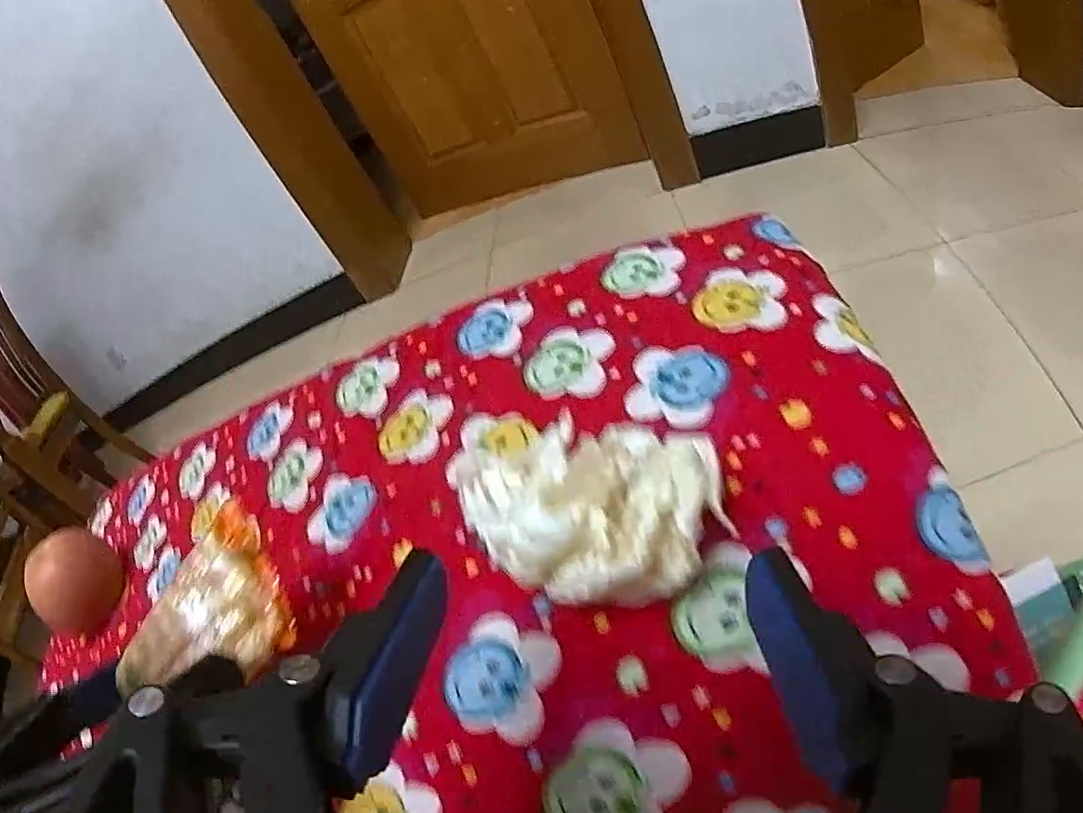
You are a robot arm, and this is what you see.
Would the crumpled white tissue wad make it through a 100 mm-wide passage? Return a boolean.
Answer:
True
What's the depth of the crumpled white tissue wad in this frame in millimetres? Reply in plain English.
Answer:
Depth: 133 mm.
